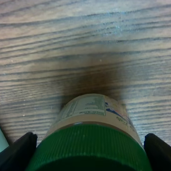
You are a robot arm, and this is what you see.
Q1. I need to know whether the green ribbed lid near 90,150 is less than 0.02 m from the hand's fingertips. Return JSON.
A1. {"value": false}

